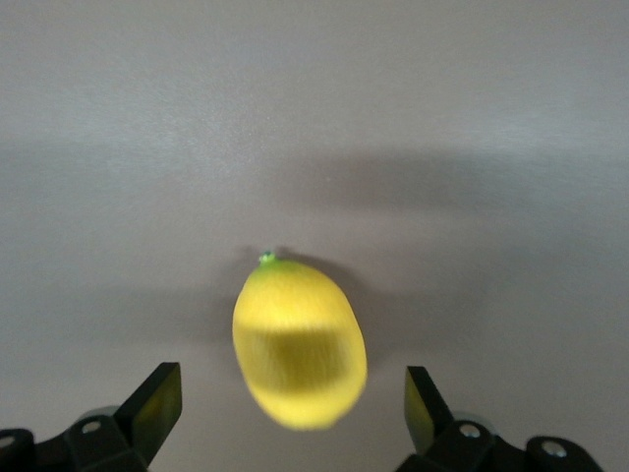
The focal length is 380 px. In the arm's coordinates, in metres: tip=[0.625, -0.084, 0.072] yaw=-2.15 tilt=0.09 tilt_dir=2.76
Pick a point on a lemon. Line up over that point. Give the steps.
Lemon: pixel (300, 343)
Spot straight below the gripper: (295, 364)
Error right in the image ≈ 0.002 m
Error up in the image ≈ 0.010 m
Image right, in the arm's axes = (cos(yaw), sin(yaw)) = (cos(-2.15), sin(-2.15)) = (-0.547, -0.837)
Image up, in the arm's axes = (-sin(yaw), cos(yaw)) = (0.837, -0.547)
Move = error right * image right + error up * image up = 0.002 * (-0.547, -0.837) + 0.010 * (0.837, -0.547) = (0.007, -0.007) m
Goal = tip + move = (0.625, -0.084) + (0.007, -0.007) = (0.632, -0.091) m
Distance to move = sqrt(0.007^2 + (-0.007)^2) = 0.010 m
Lined up to begin with (within 0.02 m)? 0.010 < 0.02, so yes
